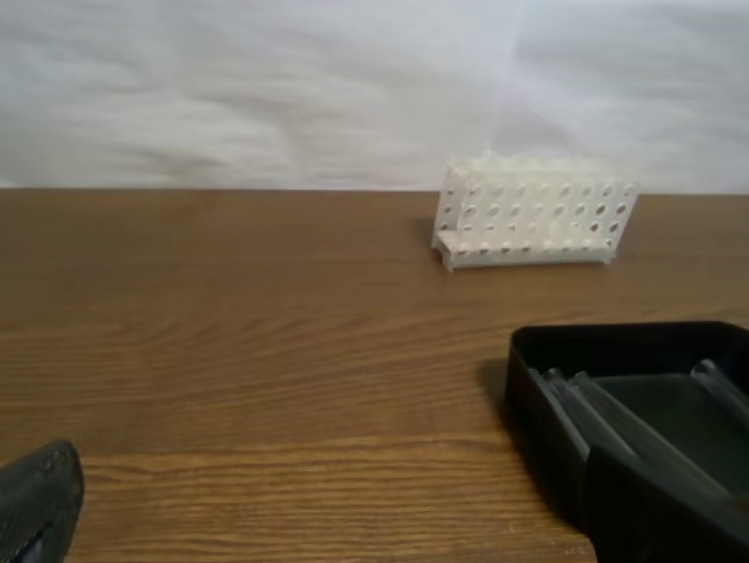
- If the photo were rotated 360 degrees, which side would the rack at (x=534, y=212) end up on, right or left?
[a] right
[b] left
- a
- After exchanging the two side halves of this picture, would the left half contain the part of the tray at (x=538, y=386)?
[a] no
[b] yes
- b
